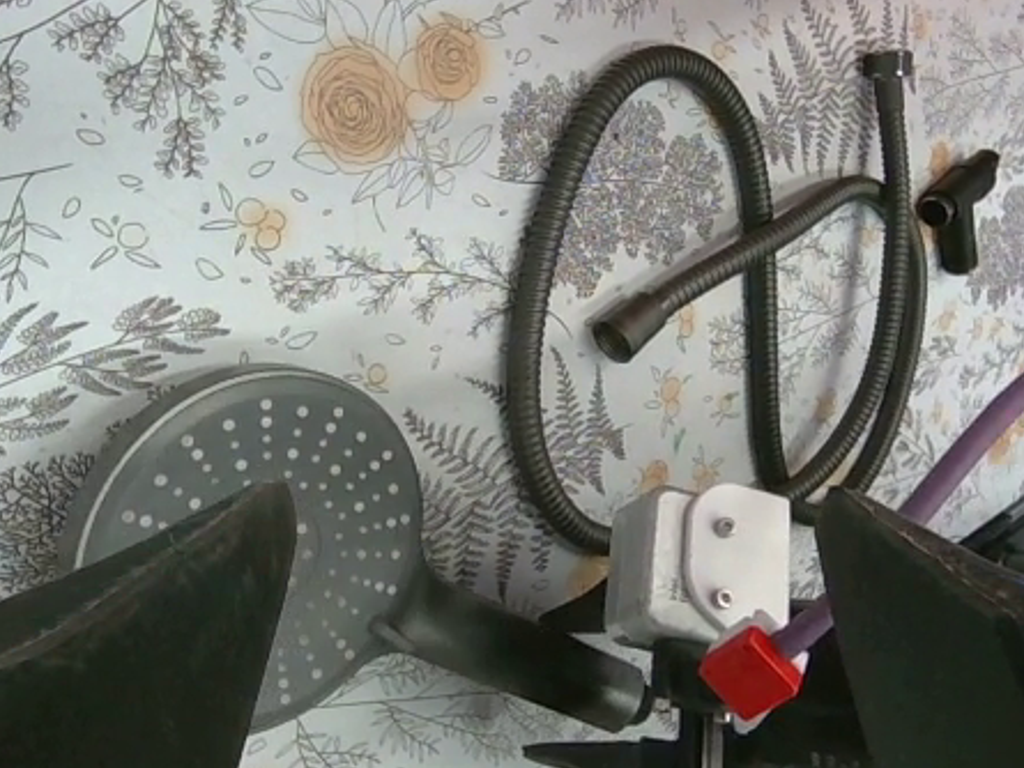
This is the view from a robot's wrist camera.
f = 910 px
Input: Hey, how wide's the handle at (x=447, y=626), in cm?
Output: 2.8 centimetres.
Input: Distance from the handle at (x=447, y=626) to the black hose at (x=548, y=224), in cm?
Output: 15.8 centimetres.
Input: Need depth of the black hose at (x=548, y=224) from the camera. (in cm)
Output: 35.2 centimetres.
